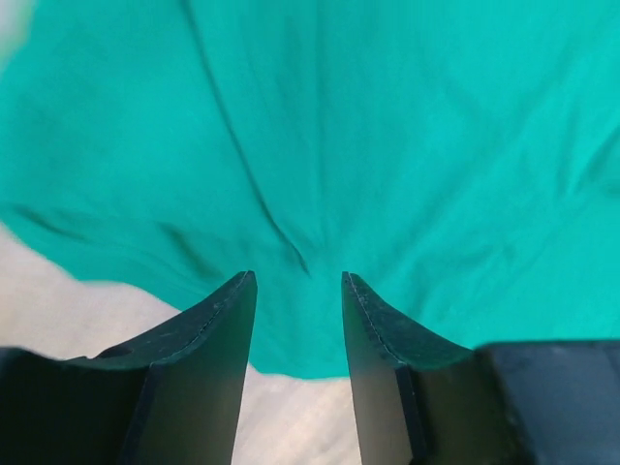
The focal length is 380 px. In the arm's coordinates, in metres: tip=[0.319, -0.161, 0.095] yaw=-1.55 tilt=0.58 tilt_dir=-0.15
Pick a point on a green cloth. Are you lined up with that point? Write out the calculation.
Green cloth: at (422, 147)
Spot straight below the gripper: (288, 223)
Offset right in the picture: about 0.080 m
Offset up in the picture: about 0.042 m
Picture right, in the arm's axes = (cos(yaw), sin(yaw)) = (cos(-1.55), sin(-1.55)) = (0.021, -1.000)
Picture up, in the arm's axes = (-sin(yaw), cos(yaw)) = (1.000, 0.021)
Move = offset right * picture right + offset up * picture up = 0.080 * (0.021, -1.000) + 0.042 * (1.000, 0.021) = (0.044, -0.079) m
Target = tip + move = (0.319, -0.161) + (0.044, -0.079) = (0.363, -0.240) m
Distance to move = sqrt(0.044^2 + (-0.079)^2) = 0.090 m
Lined up (within 0.02 m)? 0.090 >= 0.02, so no
